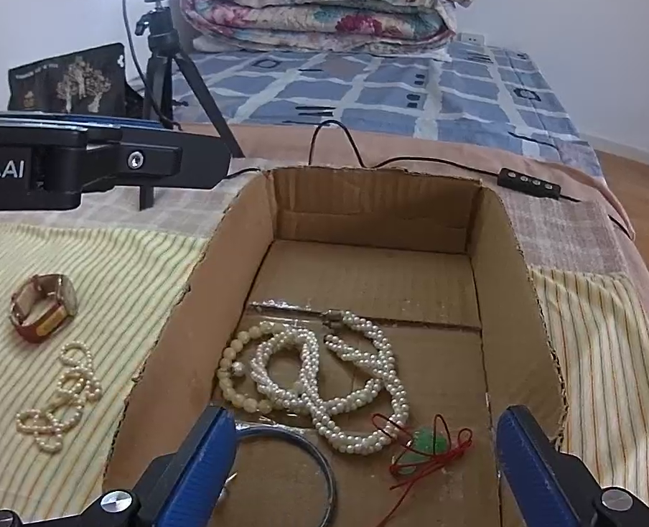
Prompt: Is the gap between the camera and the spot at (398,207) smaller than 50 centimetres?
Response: Yes

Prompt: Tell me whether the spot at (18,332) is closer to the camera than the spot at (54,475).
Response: No

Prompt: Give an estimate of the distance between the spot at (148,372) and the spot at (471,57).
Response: Roughly 119.8 centimetres

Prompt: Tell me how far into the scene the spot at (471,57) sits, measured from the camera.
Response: Roughly 108.5 centimetres

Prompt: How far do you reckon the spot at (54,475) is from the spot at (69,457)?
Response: Roughly 1.4 centimetres

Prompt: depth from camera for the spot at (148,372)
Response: Roughly 17.4 centimetres

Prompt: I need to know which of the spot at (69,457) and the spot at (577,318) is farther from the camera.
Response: The spot at (577,318)

